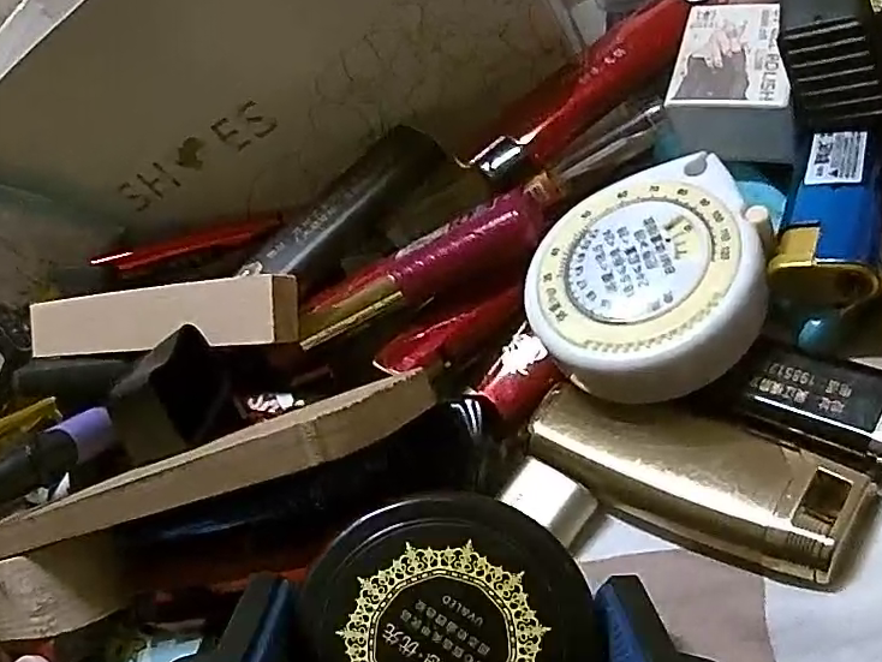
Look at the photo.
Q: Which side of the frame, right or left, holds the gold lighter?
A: right
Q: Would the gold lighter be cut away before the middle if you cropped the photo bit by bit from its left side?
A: no
